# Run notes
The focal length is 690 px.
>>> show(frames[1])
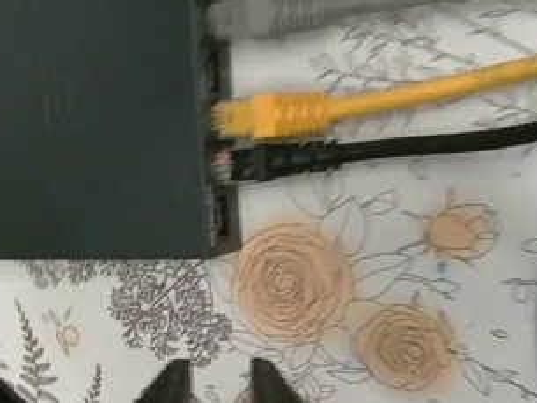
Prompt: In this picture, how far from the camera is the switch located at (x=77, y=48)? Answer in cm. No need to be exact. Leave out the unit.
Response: 22

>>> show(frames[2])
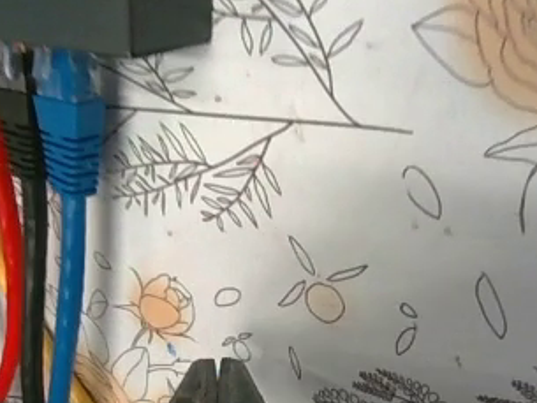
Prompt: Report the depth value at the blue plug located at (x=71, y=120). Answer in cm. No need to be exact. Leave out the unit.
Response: 15

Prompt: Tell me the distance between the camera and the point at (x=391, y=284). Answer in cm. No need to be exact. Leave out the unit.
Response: 14

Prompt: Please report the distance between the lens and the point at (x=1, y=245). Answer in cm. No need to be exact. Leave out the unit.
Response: 19

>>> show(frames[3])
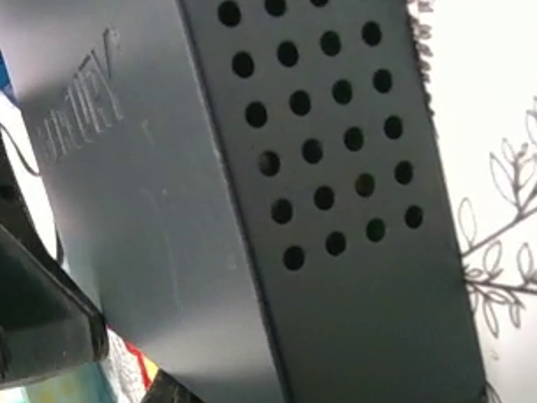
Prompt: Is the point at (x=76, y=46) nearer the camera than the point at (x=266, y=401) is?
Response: no

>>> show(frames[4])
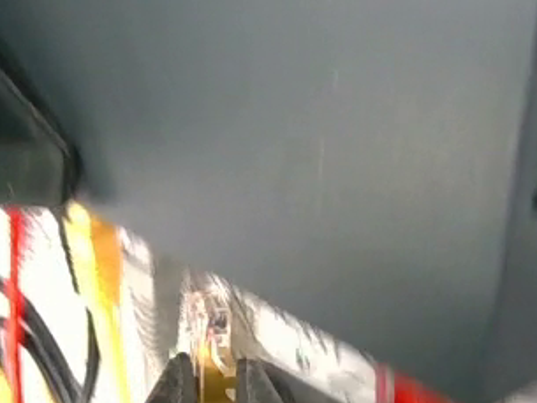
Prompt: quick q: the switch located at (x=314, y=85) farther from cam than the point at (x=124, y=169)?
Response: no

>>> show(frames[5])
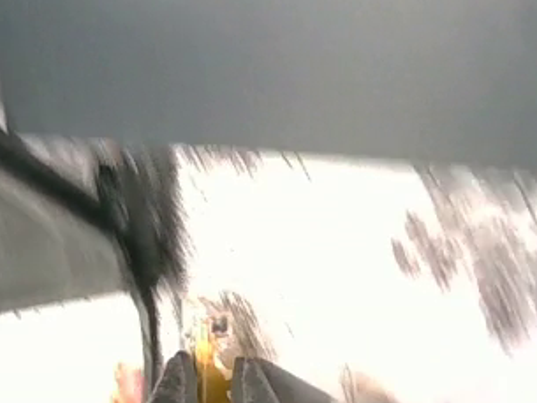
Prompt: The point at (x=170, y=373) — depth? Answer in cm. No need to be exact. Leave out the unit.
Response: 13

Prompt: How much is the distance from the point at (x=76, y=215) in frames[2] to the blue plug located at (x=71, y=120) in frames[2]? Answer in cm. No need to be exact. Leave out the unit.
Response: 2

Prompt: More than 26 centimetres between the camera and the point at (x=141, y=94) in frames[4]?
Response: no

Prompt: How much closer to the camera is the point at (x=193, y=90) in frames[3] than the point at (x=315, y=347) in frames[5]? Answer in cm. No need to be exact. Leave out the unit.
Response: 6

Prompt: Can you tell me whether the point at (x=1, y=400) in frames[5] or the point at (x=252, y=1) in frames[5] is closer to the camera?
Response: point at (x=252, y=1) in frames[5]

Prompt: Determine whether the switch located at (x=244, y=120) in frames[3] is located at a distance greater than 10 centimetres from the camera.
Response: no

